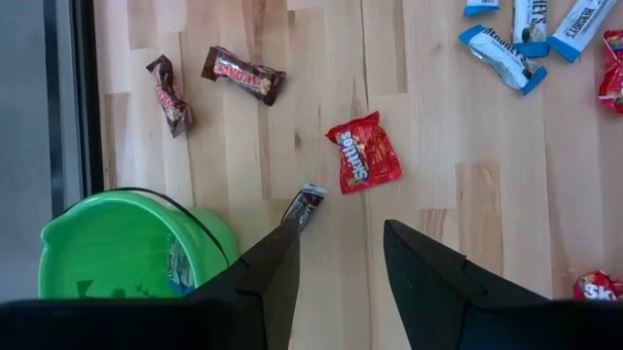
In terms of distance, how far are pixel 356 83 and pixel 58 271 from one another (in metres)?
0.353

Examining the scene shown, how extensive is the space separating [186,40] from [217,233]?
24.9cm

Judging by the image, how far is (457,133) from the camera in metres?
0.334

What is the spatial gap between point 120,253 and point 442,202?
1.177 ft

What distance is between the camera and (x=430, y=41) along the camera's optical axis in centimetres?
33.7

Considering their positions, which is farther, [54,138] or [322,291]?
[54,138]

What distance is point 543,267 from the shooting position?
1.045 feet

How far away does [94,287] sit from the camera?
1.053 feet

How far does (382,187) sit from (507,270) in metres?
0.155

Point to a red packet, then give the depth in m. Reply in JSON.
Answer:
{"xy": [362, 153], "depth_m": 0.338}

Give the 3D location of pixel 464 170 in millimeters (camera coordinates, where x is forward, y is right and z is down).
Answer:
(333, 159, -8)

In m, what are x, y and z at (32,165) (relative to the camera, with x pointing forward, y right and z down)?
(1.510, -1.364, -0.059)

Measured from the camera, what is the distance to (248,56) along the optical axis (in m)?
0.380

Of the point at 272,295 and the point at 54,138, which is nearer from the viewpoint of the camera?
the point at 272,295

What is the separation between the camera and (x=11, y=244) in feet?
5.089

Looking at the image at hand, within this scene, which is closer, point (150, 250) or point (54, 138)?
point (150, 250)

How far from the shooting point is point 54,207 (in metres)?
1.487

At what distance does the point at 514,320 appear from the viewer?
0.154ft
